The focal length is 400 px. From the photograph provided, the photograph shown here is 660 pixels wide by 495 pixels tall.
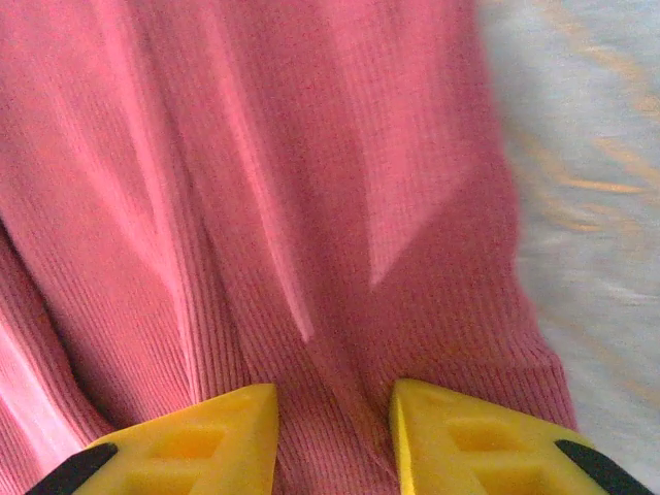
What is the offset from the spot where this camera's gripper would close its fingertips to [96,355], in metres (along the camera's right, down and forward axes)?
(-0.062, -0.008, 0.009)

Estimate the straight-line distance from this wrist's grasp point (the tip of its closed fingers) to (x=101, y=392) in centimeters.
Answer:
6.3

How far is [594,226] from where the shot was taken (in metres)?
0.073

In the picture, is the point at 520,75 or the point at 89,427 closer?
the point at 520,75

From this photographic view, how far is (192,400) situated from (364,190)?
0.212ft

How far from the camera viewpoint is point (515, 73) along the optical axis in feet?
0.228

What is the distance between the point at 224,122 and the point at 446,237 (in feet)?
0.173

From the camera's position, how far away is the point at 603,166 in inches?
2.75

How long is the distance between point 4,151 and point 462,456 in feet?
0.404

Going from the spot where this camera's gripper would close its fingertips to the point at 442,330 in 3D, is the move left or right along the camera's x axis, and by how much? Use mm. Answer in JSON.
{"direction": "right", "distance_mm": 21}

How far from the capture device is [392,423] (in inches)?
3.47

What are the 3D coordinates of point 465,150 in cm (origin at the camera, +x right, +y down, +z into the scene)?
(2.5, -1.8, 7.4)

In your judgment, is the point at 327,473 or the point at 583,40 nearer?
the point at 583,40

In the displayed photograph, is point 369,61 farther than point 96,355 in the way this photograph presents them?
No

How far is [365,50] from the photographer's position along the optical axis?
7.7 centimetres

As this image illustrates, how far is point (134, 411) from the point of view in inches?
4.10

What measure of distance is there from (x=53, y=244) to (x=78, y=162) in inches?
0.87

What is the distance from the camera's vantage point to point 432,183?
76 mm

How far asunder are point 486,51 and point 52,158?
0.339 ft

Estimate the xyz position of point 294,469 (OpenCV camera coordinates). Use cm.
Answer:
(-0.9, 5.3, 9.5)

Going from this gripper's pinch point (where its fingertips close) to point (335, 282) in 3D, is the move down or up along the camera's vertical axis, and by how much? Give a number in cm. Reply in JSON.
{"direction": "up", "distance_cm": 2.8}

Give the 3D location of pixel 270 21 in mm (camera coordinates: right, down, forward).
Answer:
(-12, -46, 80)

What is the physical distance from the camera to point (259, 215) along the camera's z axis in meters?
0.089

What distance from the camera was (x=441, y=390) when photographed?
84mm

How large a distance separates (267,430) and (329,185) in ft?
0.171
